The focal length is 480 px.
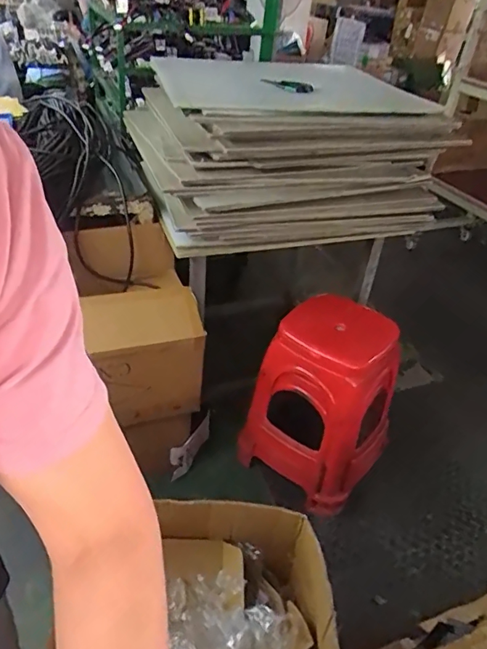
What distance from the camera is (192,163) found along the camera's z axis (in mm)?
1136

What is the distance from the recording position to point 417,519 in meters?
1.440

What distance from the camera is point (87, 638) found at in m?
0.301

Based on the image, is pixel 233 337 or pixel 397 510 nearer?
pixel 397 510

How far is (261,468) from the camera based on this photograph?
1519 millimetres

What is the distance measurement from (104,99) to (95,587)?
2.470 m

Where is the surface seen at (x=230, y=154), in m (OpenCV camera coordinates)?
(-0.030, -0.390, 1.106)

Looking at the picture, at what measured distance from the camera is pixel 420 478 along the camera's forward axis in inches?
61.17

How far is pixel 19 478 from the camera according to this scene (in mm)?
272

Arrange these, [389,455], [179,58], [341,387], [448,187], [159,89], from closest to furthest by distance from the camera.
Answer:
[341,387]
[159,89]
[389,455]
[179,58]
[448,187]

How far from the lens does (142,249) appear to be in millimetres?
1347

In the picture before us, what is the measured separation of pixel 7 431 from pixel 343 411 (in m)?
1.093

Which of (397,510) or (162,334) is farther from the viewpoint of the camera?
(397,510)

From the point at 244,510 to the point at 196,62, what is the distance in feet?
5.405

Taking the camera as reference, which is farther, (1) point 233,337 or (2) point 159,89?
(1) point 233,337

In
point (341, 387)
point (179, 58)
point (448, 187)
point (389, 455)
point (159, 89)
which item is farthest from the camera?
point (448, 187)

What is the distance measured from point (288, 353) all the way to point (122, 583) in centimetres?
97.7

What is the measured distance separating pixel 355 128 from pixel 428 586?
120.3cm

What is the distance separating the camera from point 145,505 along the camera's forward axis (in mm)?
328

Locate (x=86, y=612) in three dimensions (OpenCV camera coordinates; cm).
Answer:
(-10.0, 18.4, 30.7)

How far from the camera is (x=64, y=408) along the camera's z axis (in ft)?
0.878

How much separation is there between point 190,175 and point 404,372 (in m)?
1.302

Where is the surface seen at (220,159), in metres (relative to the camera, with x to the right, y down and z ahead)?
(-0.053, -0.381, 1.108)
